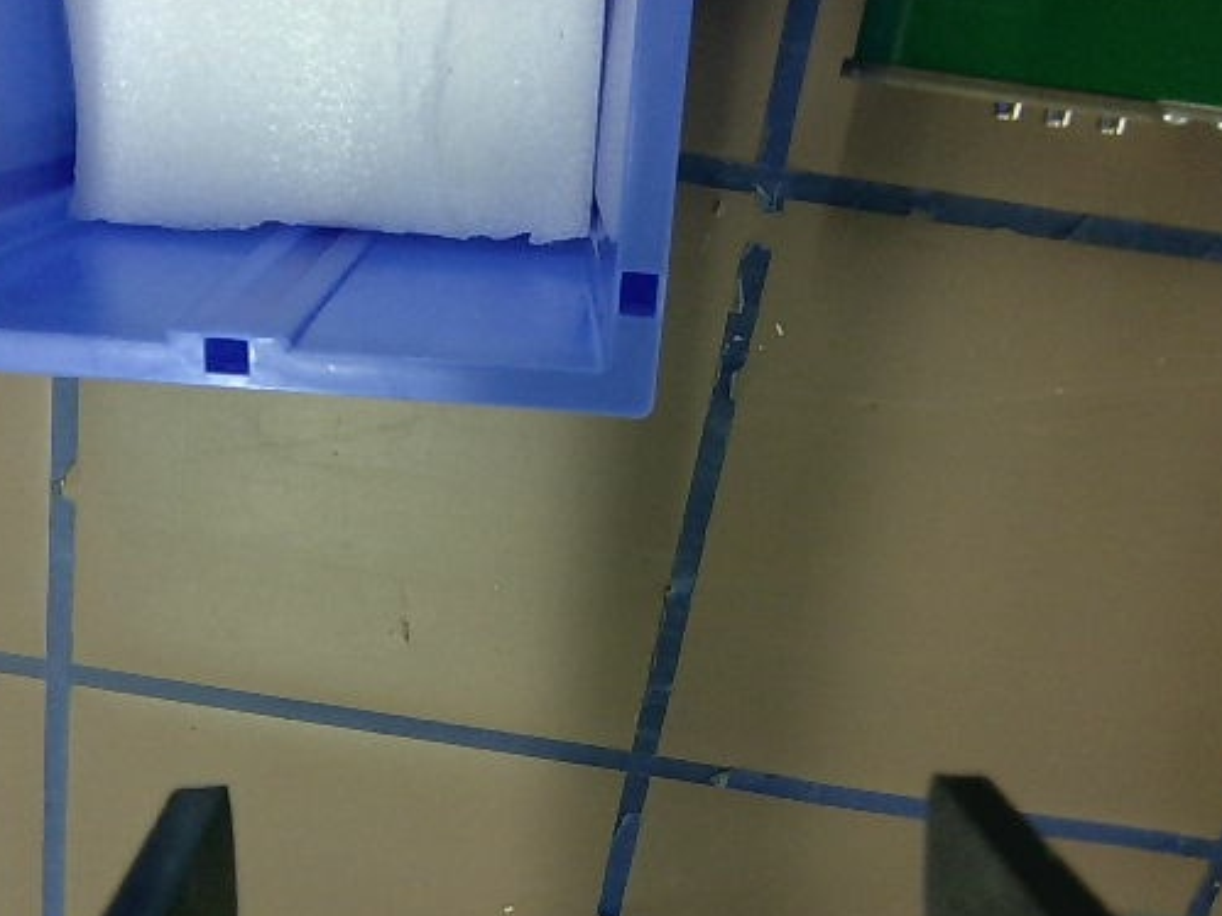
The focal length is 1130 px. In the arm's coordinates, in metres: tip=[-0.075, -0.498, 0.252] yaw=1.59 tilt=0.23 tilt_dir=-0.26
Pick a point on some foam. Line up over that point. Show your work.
Foam: at (336, 15)
Where the gripper would land: (561, 330)
Error right in the picture ≈ -0.069 m
Error up in the picture ≈ 0.107 m
Picture right, in the arm's axes = (cos(yaw), sin(yaw)) = (cos(1.59), sin(1.59)) = (-0.019, 1.000)
Picture up, in the arm's axes = (-sin(yaw), cos(yaw)) = (-1.000, -0.019)
Move = error right · picture right + error up · picture up = -0.069 · (-0.019, 1.000) + 0.107 · (-1.000, -0.019) = (-0.106, -0.071) m
Goal = tip + move = (-0.075, -0.498) + (-0.106, -0.071) = (-0.181, -0.569) m
Length of the move = √((-0.106)² + (-0.071)²) = 0.128 m
Lined up before moving (within 0.02 m)? 0.128 ≥ 0.02, so no
